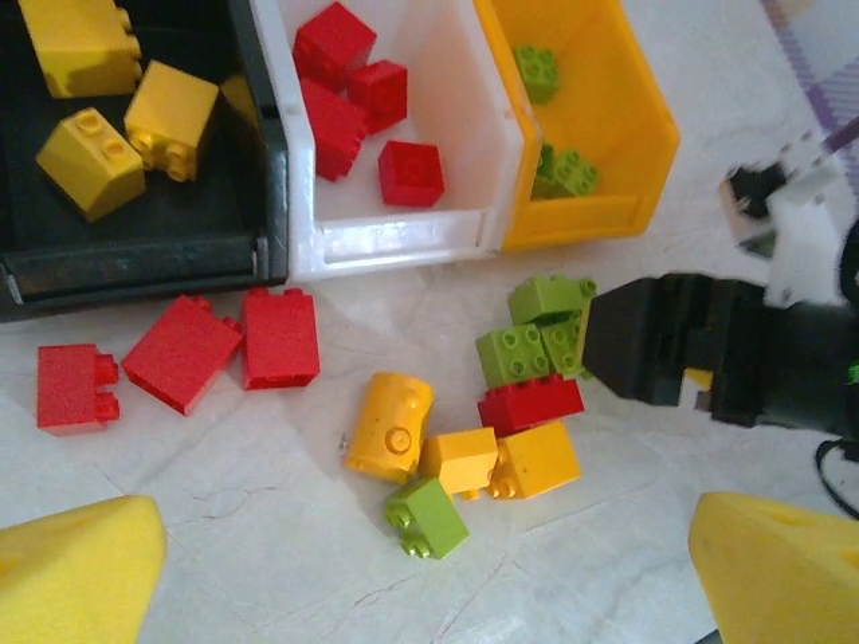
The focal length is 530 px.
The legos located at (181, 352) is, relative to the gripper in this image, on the left.
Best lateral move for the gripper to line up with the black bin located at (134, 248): left.
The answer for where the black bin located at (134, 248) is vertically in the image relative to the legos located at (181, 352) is up.
